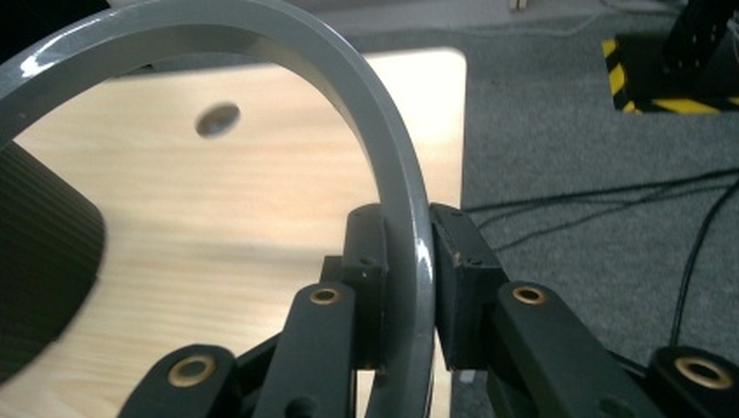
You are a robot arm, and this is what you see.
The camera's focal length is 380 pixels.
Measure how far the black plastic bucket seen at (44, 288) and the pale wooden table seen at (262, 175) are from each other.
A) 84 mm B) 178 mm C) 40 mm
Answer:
B
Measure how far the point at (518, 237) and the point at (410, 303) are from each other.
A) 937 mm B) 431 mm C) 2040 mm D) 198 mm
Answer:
A
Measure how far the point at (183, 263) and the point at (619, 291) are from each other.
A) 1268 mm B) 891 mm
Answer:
B
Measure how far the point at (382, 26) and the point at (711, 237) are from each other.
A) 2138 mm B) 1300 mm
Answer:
B
